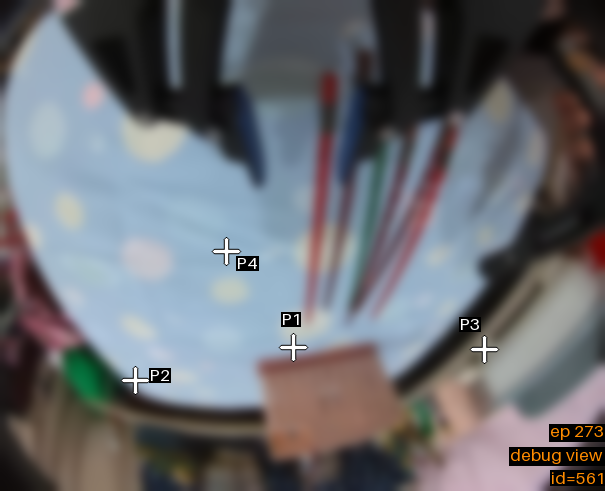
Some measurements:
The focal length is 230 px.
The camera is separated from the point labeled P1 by 28 centimetres.
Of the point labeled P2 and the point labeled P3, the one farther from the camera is the point labeled P3.
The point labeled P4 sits 18 centimetres from the camera.
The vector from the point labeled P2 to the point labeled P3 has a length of 81 centimetres.
